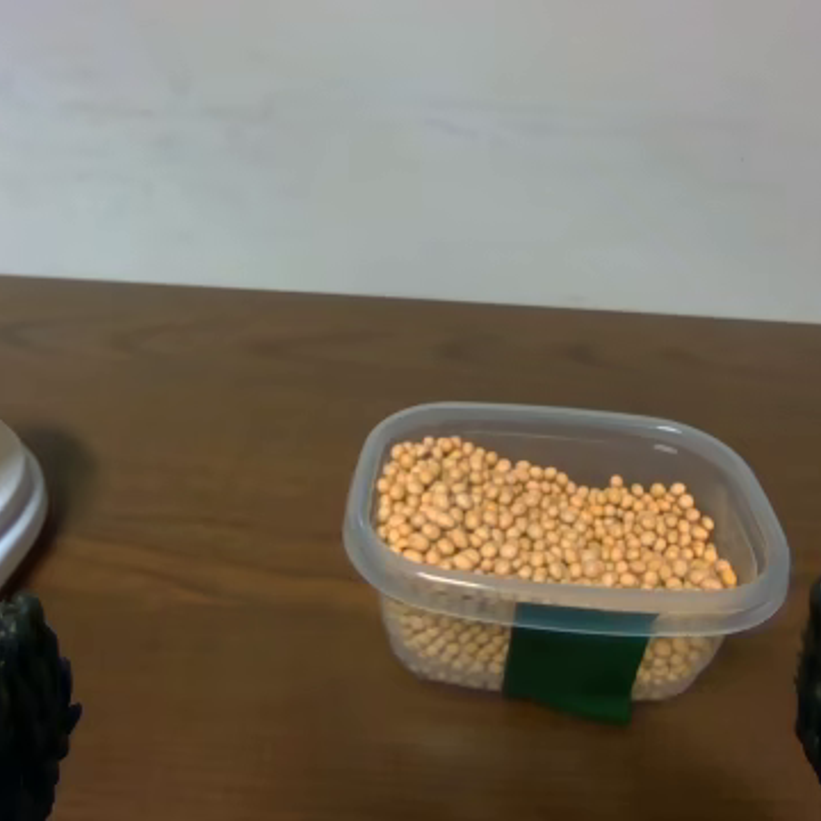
(1) Need depth of the beans from the camera.
Solution: roughly 29.9 centimeters
(2) How should I move, left or right, to get my gripper in line with the beans?
Solution: right
